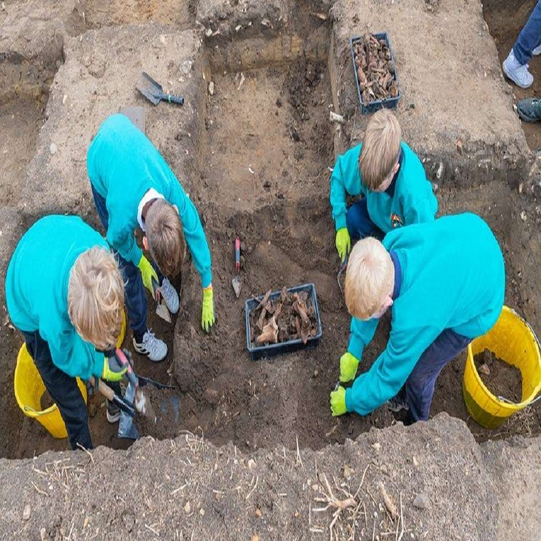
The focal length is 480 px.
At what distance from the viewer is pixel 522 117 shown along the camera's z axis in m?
5.50

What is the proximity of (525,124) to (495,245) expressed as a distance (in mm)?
3514

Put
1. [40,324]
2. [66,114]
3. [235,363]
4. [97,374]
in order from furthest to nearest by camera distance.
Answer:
[66,114] → [235,363] → [97,374] → [40,324]

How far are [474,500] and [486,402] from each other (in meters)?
1.08

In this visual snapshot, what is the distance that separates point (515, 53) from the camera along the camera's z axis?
554 cm

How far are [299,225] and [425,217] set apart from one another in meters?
1.51

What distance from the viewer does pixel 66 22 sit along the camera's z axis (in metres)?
5.72

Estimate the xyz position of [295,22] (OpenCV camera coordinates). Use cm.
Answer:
(28, -282, 552)

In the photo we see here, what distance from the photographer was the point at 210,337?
13.5 feet

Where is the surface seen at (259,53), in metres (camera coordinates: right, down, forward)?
(-0.12, -2.53, 5.64)

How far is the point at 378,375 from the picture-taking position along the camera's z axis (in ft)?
9.78

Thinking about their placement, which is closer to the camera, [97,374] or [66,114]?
[97,374]

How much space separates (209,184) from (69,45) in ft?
7.48

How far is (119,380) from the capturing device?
12.1ft

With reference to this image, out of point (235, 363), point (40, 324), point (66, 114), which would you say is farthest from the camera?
point (66, 114)

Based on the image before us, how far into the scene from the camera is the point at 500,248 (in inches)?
177

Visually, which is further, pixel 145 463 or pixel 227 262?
pixel 227 262

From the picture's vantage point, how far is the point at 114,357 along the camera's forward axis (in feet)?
11.2

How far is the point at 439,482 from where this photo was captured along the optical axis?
260 centimetres

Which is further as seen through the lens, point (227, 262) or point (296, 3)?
point (296, 3)

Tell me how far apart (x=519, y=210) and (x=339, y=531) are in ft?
10.6

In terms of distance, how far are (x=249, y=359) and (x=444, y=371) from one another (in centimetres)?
161

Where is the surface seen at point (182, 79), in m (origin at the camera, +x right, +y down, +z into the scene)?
(-0.90, -1.95, 4.95)
